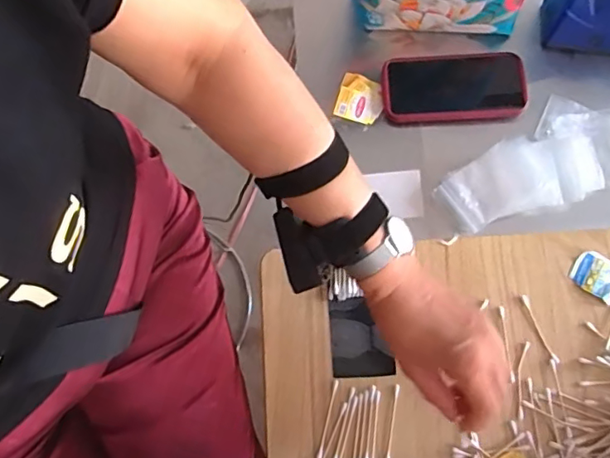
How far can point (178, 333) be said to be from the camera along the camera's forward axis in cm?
47.3

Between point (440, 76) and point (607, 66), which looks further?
point (440, 76)

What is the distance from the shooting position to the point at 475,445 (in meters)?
0.476

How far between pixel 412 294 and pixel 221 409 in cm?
20.6

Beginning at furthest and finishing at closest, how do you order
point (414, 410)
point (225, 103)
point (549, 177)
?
1. point (549, 177)
2. point (414, 410)
3. point (225, 103)

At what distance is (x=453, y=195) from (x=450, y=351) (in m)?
0.257

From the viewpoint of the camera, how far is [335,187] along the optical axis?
390 millimetres

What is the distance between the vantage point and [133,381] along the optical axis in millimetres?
464

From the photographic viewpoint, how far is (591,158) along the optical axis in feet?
1.999

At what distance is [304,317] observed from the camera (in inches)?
20.69

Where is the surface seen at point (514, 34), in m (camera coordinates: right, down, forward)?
(0.278, -0.258, 0.698)

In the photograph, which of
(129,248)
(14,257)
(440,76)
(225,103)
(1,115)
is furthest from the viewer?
(440,76)

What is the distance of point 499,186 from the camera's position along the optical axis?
23.39 inches

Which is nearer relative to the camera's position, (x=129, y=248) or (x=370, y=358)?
(x=129, y=248)

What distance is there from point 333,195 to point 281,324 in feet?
0.622

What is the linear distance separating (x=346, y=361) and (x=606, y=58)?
20.18 inches

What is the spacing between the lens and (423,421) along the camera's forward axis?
1.617ft

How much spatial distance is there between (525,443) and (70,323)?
0.405 metres

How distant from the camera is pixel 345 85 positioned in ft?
2.152

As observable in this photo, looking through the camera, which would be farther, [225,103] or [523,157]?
[523,157]

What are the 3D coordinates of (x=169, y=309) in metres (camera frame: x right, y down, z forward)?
(-0.120, 0.071, 0.477)

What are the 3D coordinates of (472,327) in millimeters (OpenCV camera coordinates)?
(126, 74, 393)

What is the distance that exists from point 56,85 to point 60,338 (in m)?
0.186
